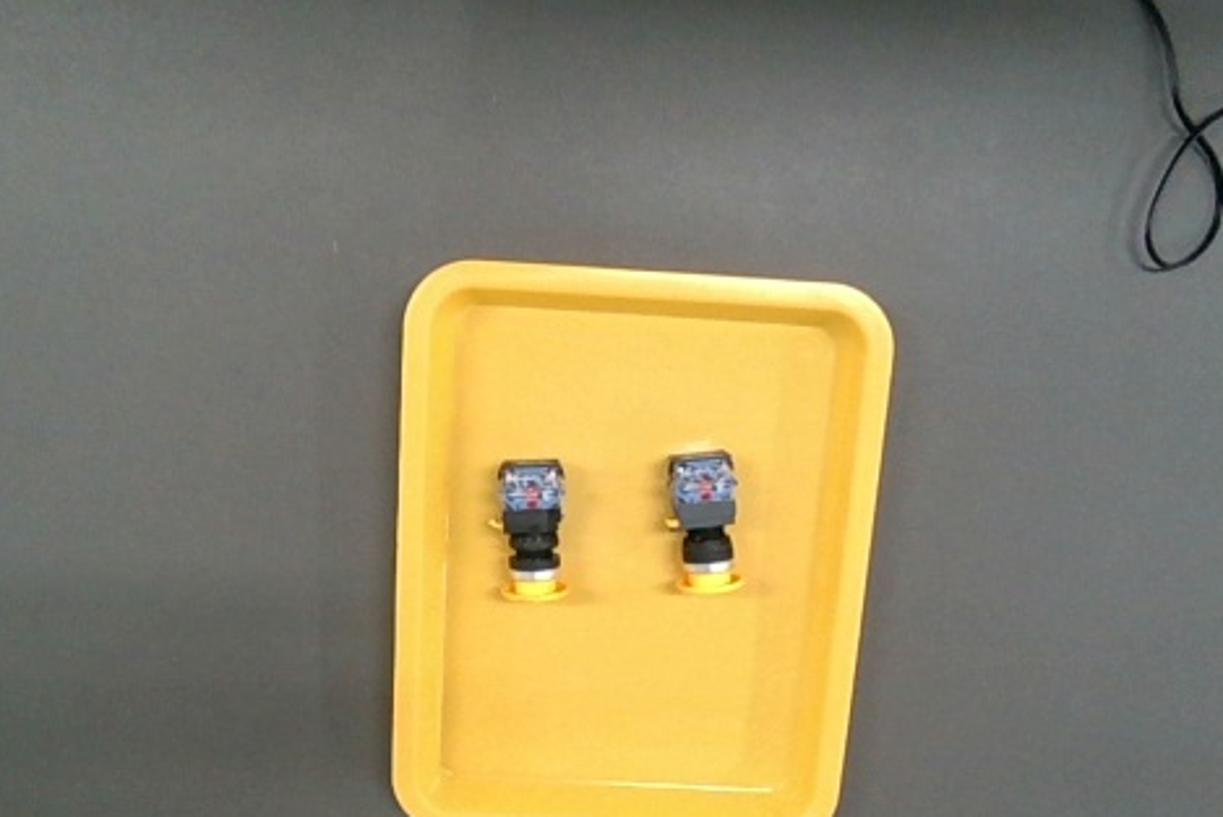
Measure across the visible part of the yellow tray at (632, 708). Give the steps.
Actual size ≈ 26.2 cm
Edges: (399, 544), (863, 568)
Size in the image = sqrt((863 - 399)^2 + (568 - 544)^2) = 465 px
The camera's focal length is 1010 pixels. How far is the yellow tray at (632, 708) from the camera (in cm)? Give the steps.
Depth = focal length * actual size / size in the image = 1010 * 26.2 / 465 = 56.9 cm
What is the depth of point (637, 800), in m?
0.621
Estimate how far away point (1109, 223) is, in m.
0.561
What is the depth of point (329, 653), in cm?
61.1
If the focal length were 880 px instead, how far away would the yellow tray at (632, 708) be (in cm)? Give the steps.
Depth = focal length * actual size / size in the image = 880 * 26.2 / 465 = 49.6 cm
